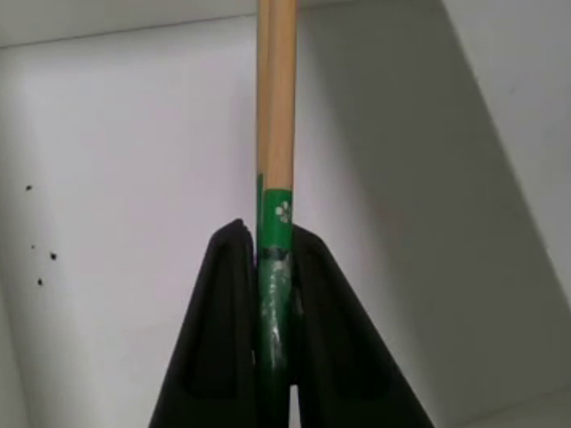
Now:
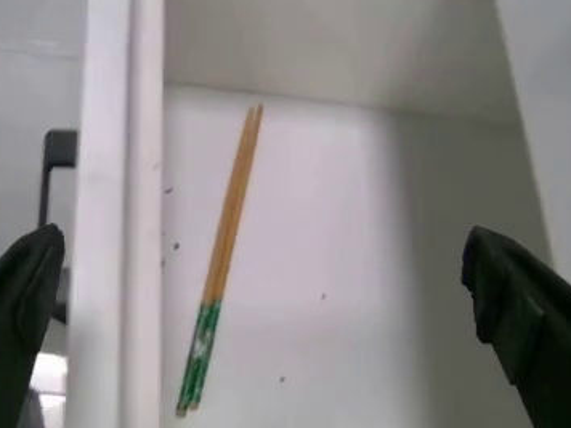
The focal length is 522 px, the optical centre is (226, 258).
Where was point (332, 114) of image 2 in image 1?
[218, 33]
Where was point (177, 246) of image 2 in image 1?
[53, 255]
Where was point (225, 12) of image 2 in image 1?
out of view
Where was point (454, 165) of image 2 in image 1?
[389, 61]
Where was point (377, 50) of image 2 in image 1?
out of view
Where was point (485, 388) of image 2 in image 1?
[480, 333]
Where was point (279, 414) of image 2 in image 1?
out of view
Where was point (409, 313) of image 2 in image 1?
[368, 264]
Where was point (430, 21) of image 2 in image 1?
out of view
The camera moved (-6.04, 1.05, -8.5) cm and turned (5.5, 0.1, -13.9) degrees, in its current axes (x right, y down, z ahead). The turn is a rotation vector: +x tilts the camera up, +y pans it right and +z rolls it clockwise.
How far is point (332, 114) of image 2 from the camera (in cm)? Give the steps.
In image 1: (218, 33)
Lens distortion: small
Without the rotation = (218, 33) rotated by (-5.5, -0.1, 13.9) degrees = (264, 94)
Parallax in x = 264 - 332 = -68 px
Pixels from centre = 264 - 226 = 38 px
Depth = (focal length * move right - pixels from centre * move ahead) / parallax = (522 * (-6.04) - 38 * (-8.5)) / (-68) = (-3152.88 - (-323)) / (-68) = -2829.88 / (-68) = 41.6 cm
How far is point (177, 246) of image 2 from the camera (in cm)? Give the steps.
In image 1: (53, 255)
Lens distortion: small
Without the rotation = (53, 255) rotated by (-5.5, -0.1, 13.9) degrees = (52, 263)
Parallax in x = 52 - 177 = -125 px
Pixels from centre = 52 - 226 = -174 px
Depth = (focal length * move right - pixels from centre * move ahead) / parallax = (522 * (-6.04) - (-174) * (-8.5)) / (-125) = (-3152.88 - 1479) / (-125) = -4631.88 / (-125) = 37.1 cm
